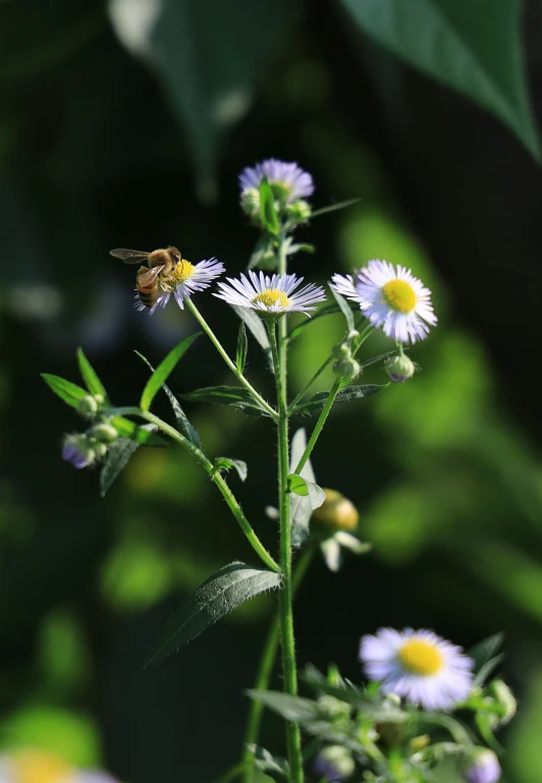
(1) Please tell me the depth of the tiny flower bud at <503, 701> as seen from the camera. No need to be exact.
Solution: About 27 centimetres.
(2) Assess if point <398, 368> is at a larger distance from the camera than the white daisy flower at <418, 667>.
Solution: Yes
(3) Say the depth of the green stem at <214, 479>. No need to be exact.
Solution: 28 centimetres from the camera.
(4) Please tell me the depth of the bee as seen from the camera. No need to be exact.
Solution: Around 32 centimetres.
(5) Tell me if point <390, 649> is nearer to the camera than 10 centimetres.
Solution: No
(6) Work out how far the bee at <151, 271> is from point <184, 618>. No need to be exact.
Solution: Roughly 8 centimetres.
